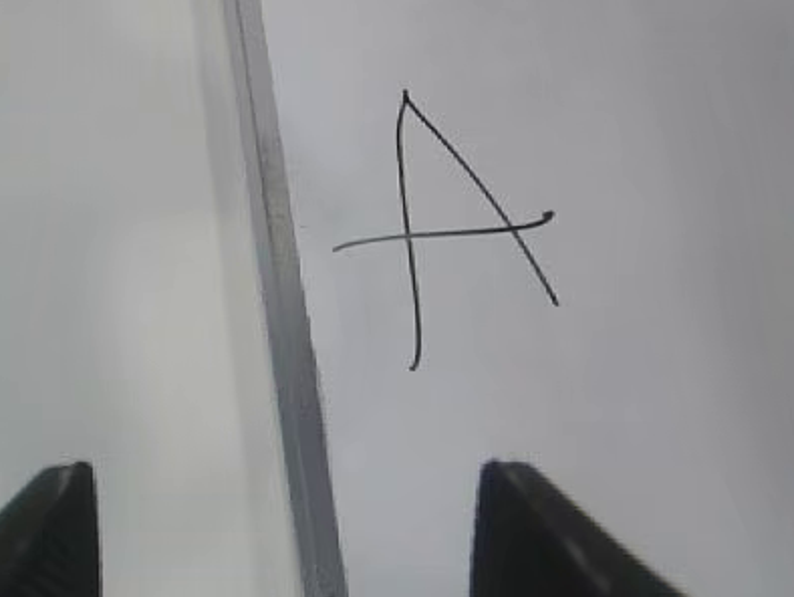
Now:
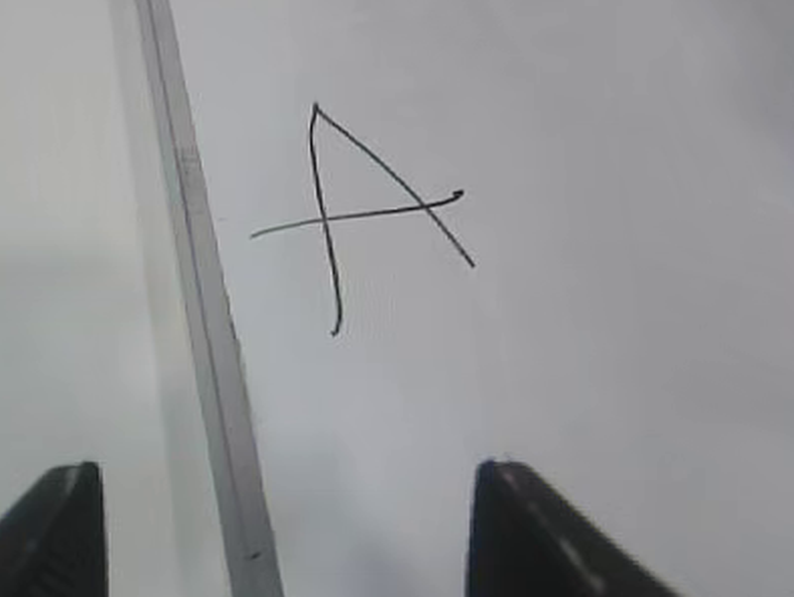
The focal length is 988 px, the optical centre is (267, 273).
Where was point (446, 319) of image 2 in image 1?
[524, 362]
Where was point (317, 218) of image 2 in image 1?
[401, 234]
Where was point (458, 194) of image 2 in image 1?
[547, 216]
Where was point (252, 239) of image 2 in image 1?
[335, 252]
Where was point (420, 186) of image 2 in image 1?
[508, 204]
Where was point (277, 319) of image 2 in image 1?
[356, 348]
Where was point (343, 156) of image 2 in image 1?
[432, 160]
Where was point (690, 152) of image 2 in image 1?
[792, 185]
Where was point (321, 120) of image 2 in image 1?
[410, 113]
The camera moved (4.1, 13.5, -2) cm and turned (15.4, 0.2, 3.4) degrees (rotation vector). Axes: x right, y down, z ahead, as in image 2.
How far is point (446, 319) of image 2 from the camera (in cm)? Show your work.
In image 1: (524, 362)
Lens distortion: small
Corrected for the turn = (524, 362) rotated by (-15.4, -0.2, -3.4) degrees = (549, 626)
Disparity in y = 626 − 319 = 307 px
Pixels from centre = 626 − 273 = 353 px
Depth = (focal length × move down − pixels from centre × move ahead) ÷ disparity = (988 × 13.5 − 353 × (-2)) ÷ 307 = (13338 − (-706)) ÷ 307 = 14044 ÷ 307 = 45.7 cm
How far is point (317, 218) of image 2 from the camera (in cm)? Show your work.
In image 1: (401, 234)
Lens distortion: small
Corrected for the turn = (401, 234) rotated by (-15.4, -0.2, -3.4) degrees = (406, 495)
Disparity in y = 495 − 218 = 277 px
Pixels from centre = 495 − 273 = 222 px
Depth = (focal length × move down − pixels from centre × move ahead) ÷ disparity = (988 × 13.5 − 222 × (-2)) ÷ 277 = (13338 − (-444)) ÷ 277 = 13782 ÷ 277 = 49.8 cm
